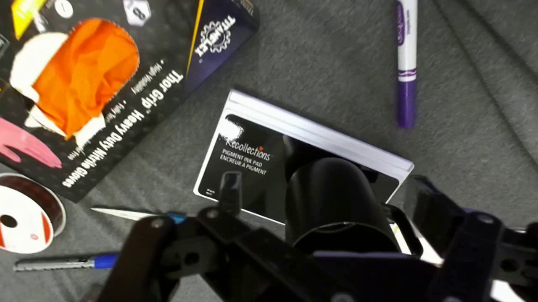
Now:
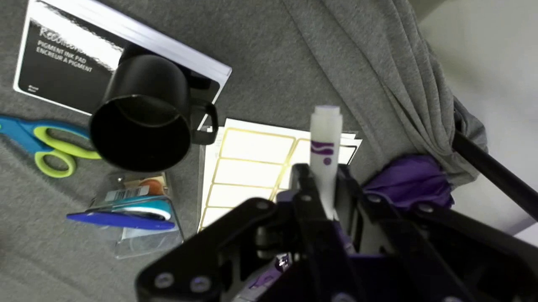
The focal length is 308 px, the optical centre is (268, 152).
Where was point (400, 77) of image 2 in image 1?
out of view
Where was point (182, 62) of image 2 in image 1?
[359, 160]
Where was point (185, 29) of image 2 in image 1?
[363, 125]
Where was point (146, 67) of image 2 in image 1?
[338, 176]
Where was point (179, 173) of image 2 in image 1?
hidden
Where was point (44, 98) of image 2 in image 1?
[218, 200]
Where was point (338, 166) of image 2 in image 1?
moved
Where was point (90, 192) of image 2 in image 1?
hidden
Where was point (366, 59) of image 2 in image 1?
out of view
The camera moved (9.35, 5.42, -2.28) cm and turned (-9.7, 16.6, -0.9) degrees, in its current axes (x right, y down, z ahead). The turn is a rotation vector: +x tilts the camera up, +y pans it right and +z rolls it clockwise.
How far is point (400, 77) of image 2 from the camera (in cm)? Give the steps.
In image 1: out of view, so can't triangulate
Depth ≈ 41.8 cm
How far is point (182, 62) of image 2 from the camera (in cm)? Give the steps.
In image 1: (359, 160)
Lens distortion: small
Corrected for the turn = (359, 160) rotated by (9.7, -16.6, 0.9) degrees = (268, 109)
Disparity in x = 268 - 182 = 86 px
Pixels from centre = 268 - 268 = 0 px
Depth = (focal length * move right - pixels from centre * move ahead) / disparity = (308 * 9.35 - 0 * (-2.28)) / 86 = (2879.8 - 0) / 86 = 2879.8 / 86 = 33.5 cm
